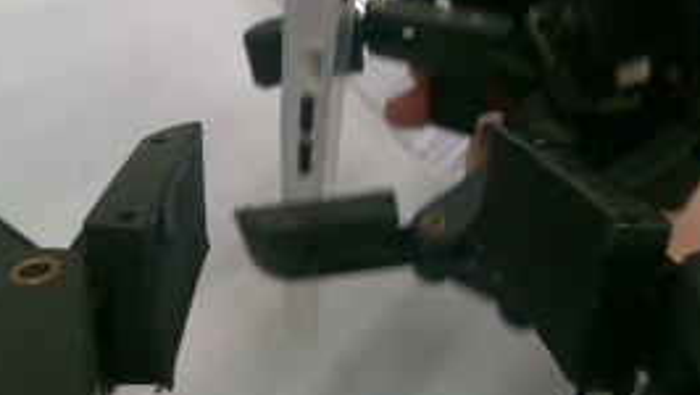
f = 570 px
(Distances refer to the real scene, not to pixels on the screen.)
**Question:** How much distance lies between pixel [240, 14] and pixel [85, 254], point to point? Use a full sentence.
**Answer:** Pixel [240, 14] and pixel [85, 254] are 28.5 centimeters apart.

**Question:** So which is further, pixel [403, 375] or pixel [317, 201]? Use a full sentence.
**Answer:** Looking at pixel [403, 375] and pixel [317, 201], the one further back is pixel [403, 375].

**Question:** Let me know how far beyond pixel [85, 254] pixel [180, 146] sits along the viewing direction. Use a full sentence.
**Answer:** Seen from the camera, pixel [180, 146] lies further off than pixel [85, 254] by about 2.3 centimeters.

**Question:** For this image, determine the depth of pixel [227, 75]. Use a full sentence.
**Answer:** The camera depth at pixel [227, 75] is 30.6 centimeters.

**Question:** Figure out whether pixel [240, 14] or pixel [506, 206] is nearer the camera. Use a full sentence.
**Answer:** Looking at pixel [506, 206] and pixel [240, 14], what sits nearer the lens is pixel [506, 206].

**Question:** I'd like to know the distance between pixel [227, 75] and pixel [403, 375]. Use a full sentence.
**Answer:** Pixel [403, 375] lies at a distance from pixel [227, 75] of about 18.0 centimeters.

